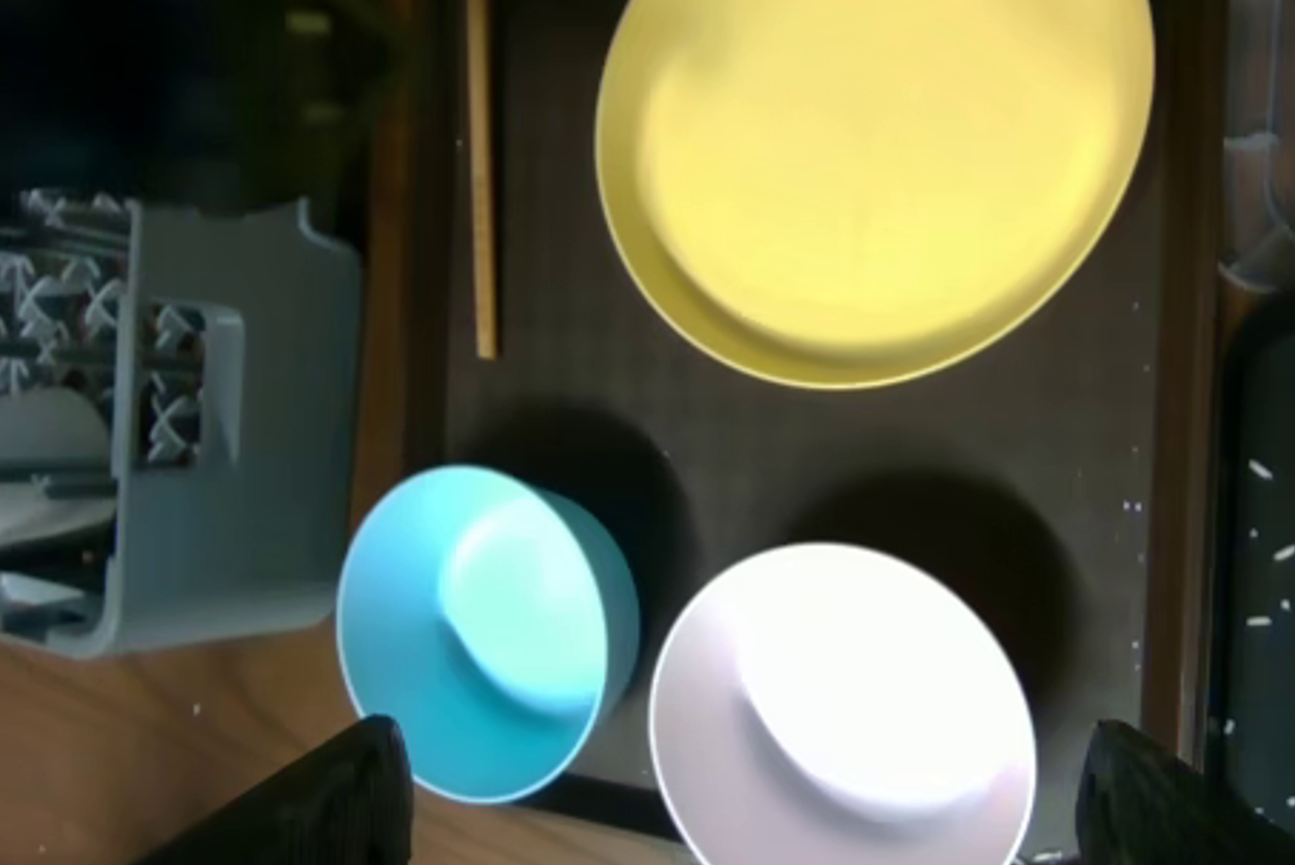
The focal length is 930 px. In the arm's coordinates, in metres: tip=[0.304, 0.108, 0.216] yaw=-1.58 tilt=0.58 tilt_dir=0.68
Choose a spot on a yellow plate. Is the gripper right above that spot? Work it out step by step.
Yellow plate: pixel (871, 112)
Where the gripper would land: (1004, 577)
Offset right in the picture ≈ -0.043 m
Offset up in the picture ≈ 0.157 m
Picture right, in the arm's axes = (cos(yaw), sin(yaw)) = (cos(-1.58), sin(-1.58)) = (-0.009, -1.000)
Picture up, in the arm's axes = (-sin(yaw), cos(yaw)) = (1.000, -0.009)
Move = offset right × picture right + offset up × picture up = -0.043 × (-0.009, -1.000) + 0.157 × (1.000, -0.009) = (0.157, 0.042) m
New position = tip + move = (0.304, 0.108) + (0.157, 0.042) = (0.461, 0.150) m
Length of the move = √(0.157² + 0.042²) = 0.163 m
Lined up (within 0.02 m)? 0.163 ≥ 0.02, so no
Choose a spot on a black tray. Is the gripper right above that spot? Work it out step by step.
Black tray: pixel (974, 469)
Where the gripper would land: (1004, 577)
Offset right in the picture ≈ -0.009 m
Offset up in the picture ≈ 0.035 m
Picture right, in the arm's axes = (cos(yaw), sin(yaw)) = (cos(-1.58), sin(-1.58)) = (-0.009, -1.000)
Picture up, in the arm's axes = (-sin(yaw), cos(yaw)) = (1.000, -0.009)
Move = offset right × picture right + offset up × picture up = -0.009 × (-0.009, -1.000) + 0.035 × (1.000, -0.009) = (0.035, 0.009) m
New position = tip + move = (0.304, 0.108) + (0.035, 0.009) = (0.339, 0.117) m
Length of the move = √(0.035² + 0.009²) = 0.036 m
Lined up (within 0.02 m)? 0.036 ≥ 0.02, so no
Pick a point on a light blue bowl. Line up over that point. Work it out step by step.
Light blue bowl: pixel (486, 598)
Where the gripper would land: (1004, 577)
Offset right in the picture ≈ -0.205 m
Offset up in the picture ≈ -0.019 m
Picture right, in the arm's axes = (cos(yaw), sin(yaw)) = (cos(-1.58), sin(-1.58)) = (-0.009, -1.000)
Picture up, in the arm's axes = (-sin(yaw), cos(yaw)) = (1.000, -0.009)
Move = offset right × picture right + offset up × picture up = -0.205 × (-0.009, -1.000) + (-0.019) × (1.000, -0.009) = (-0.017, 0.205) m
New position = tip + move = (0.304, 0.108) + (-0.017, 0.205) = (0.287, 0.313) m
Length of the move = √((-0.017)² + 0.205²) = 0.206 m
Lined up already (within 0.02 m)? 0.206 ≥ 0.02, so no
